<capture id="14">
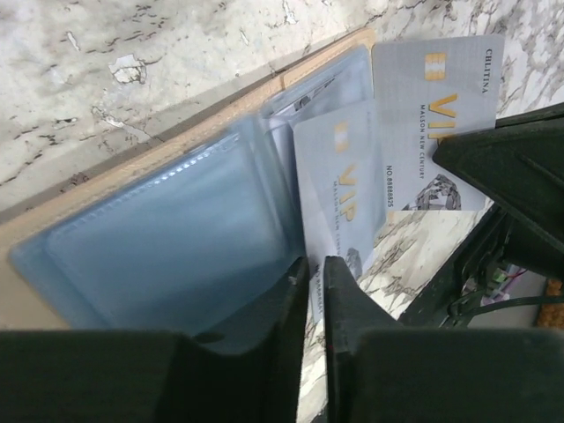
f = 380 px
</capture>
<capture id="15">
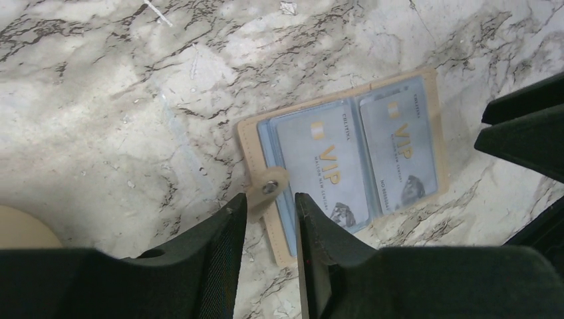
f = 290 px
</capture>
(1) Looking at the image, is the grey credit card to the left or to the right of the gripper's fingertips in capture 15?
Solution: right
